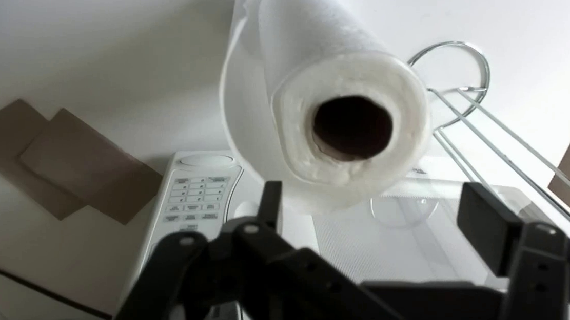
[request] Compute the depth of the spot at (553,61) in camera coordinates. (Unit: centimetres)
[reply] It's about 49.4cm away.
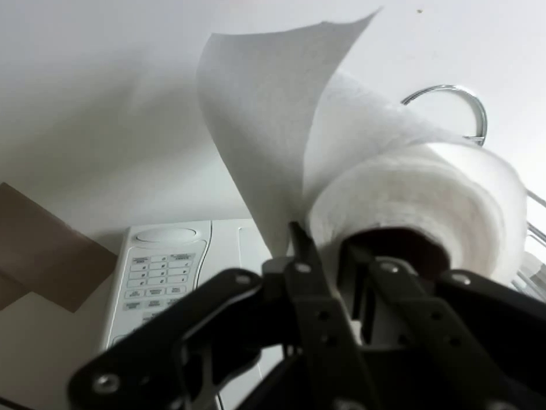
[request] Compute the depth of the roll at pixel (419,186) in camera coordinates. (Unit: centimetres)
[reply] It's about 15.0cm away.
